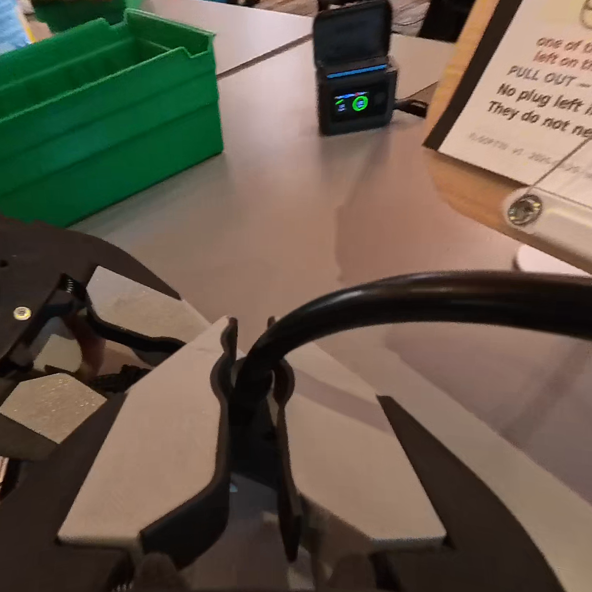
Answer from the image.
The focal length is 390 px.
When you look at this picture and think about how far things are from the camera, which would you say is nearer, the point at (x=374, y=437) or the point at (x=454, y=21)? point at (x=374, y=437)
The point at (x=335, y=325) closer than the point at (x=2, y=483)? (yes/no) yes
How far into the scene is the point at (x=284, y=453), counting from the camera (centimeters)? 7.5
